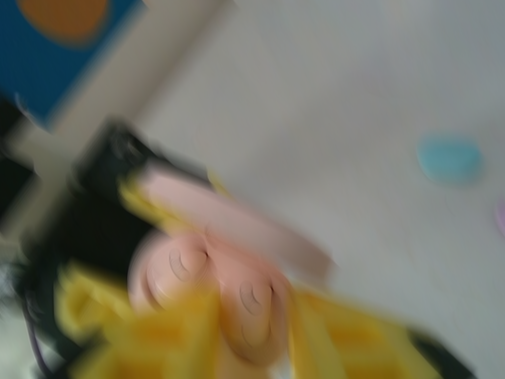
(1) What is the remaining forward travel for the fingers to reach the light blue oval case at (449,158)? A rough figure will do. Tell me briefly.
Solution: Roughly 247 millimetres.
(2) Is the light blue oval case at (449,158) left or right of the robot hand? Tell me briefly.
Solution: Confirmed: right.
